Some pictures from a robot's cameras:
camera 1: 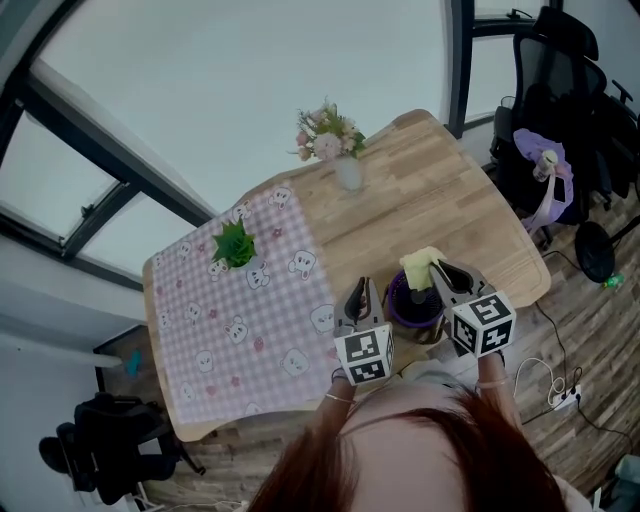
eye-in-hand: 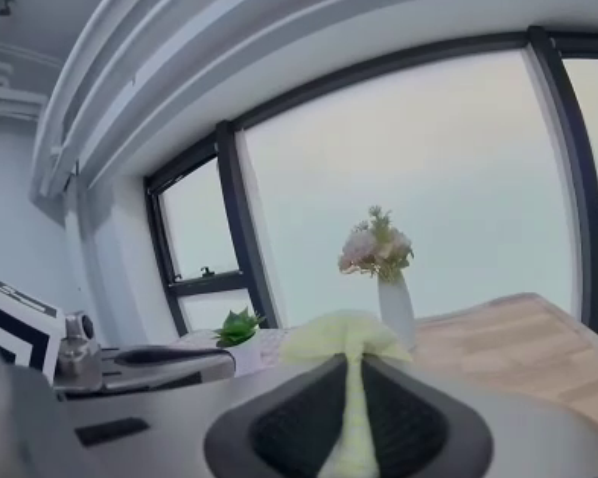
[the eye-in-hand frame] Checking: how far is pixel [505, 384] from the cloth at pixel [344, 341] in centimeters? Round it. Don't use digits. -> Thirty-seven centimetres.
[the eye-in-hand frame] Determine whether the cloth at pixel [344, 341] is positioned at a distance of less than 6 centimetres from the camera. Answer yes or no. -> No.
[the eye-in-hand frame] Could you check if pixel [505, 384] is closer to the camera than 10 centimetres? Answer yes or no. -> No.
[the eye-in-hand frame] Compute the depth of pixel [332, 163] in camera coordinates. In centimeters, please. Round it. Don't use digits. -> One hundred ten centimetres.
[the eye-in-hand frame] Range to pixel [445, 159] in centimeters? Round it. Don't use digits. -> Eighty-four centimetres.
